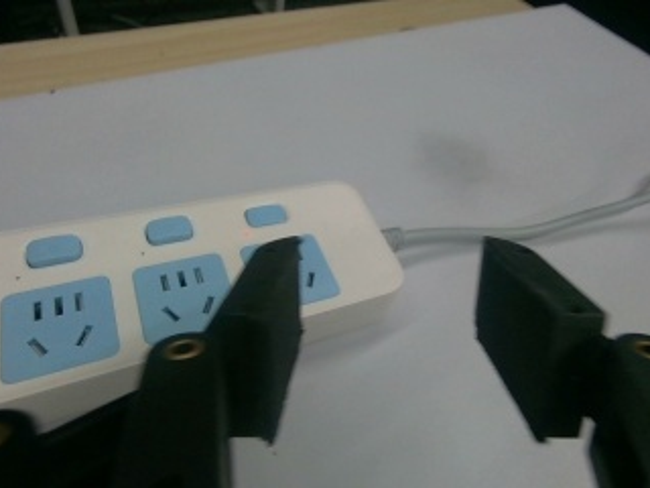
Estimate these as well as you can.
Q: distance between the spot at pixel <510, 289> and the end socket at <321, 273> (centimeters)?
About 11.4 cm.
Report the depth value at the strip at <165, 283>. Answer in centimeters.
About 17.6 cm.
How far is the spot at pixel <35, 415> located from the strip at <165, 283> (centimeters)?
About 6.0 cm.
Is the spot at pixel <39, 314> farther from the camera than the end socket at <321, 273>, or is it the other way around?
The end socket at <321, 273>.
